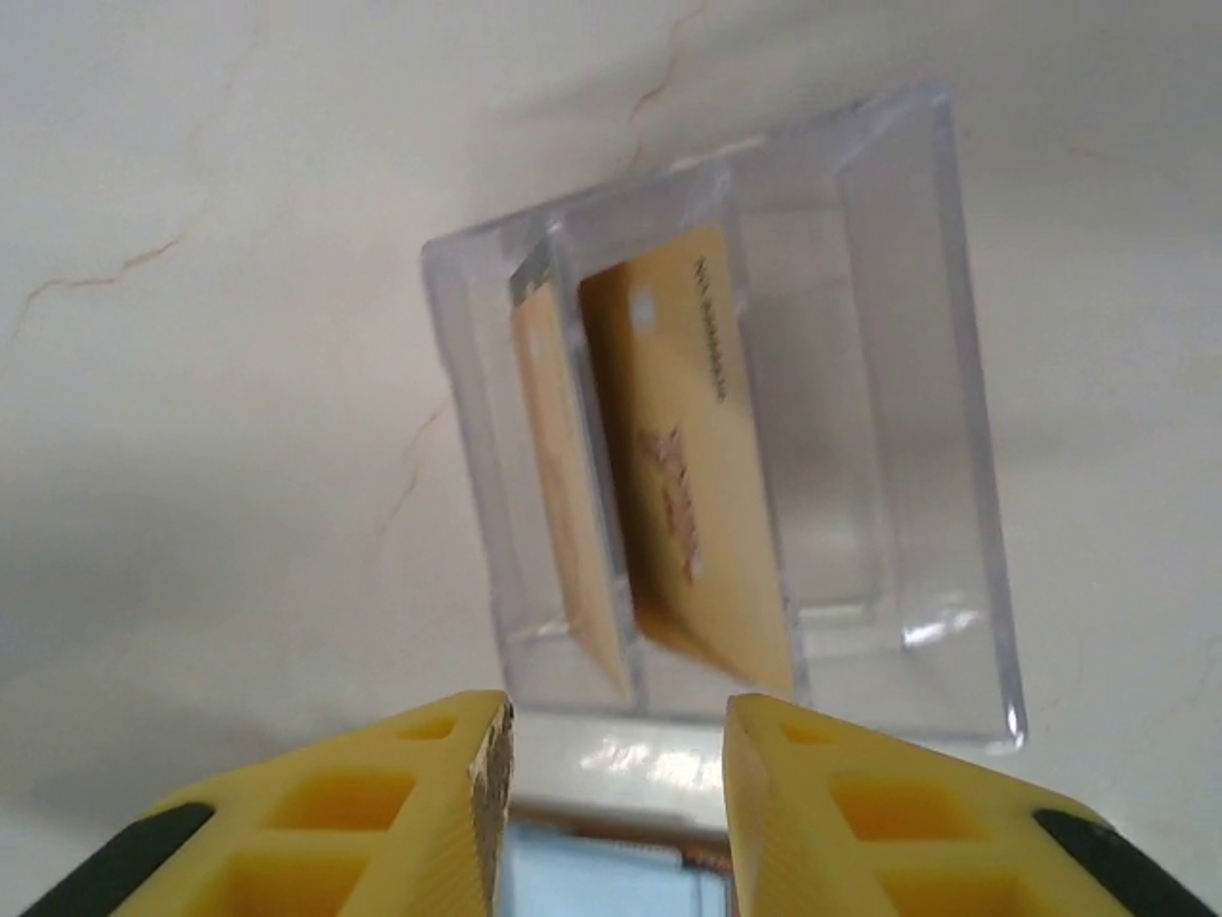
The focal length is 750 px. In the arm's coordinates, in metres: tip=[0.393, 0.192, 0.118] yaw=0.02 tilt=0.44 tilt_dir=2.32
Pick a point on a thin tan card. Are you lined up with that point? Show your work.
Thin tan card: pixel (659, 316)
Spot straight below the gripper: (705, 589)
Error right in the image ≈ -0.010 m
Error up in the image ≈ 0.053 m
Image right, in the arm's axes = (cos(yaw), sin(yaw)) = (cos(0.02), sin(0.02)) = (1.000, 0.020)
Image up, in the arm's axes = (-sin(yaw), cos(yaw)) = (-0.020, 1.000)
Move = error right × image right + error up × image up = -0.010 × (1.000, 0.020) + 0.053 × (-0.020, 1.000) = (-0.011, 0.053) m
Target = tip + move = (0.393, 0.192) + (-0.011, 0.053) = (0.382, 0.245) m
Distance to move = √((-0.011)² + 0.053²) = 0.054 m
Lined up (within 0.02 m)? 0.054 ≥ 0.02, so no
